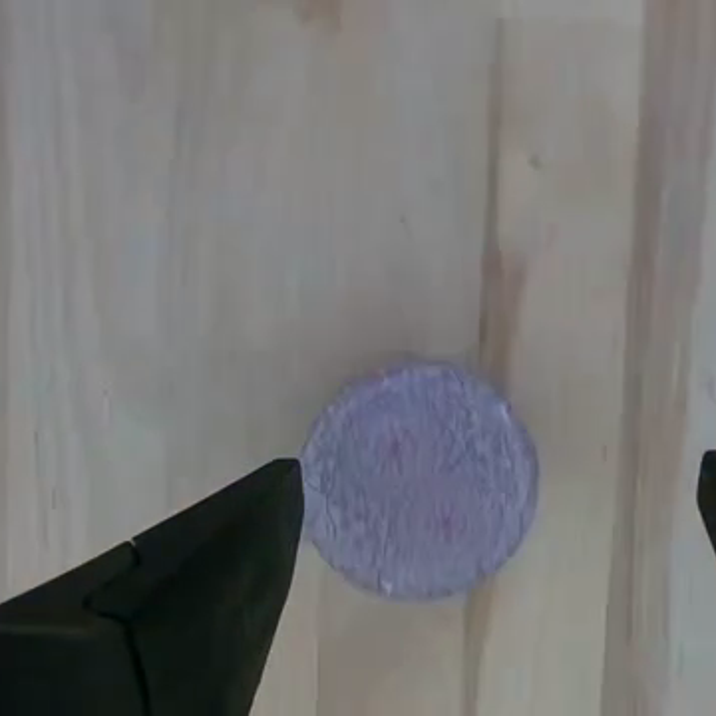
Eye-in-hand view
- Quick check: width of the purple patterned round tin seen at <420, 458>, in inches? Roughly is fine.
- 2 in
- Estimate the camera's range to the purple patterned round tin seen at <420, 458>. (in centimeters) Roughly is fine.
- 16 cm
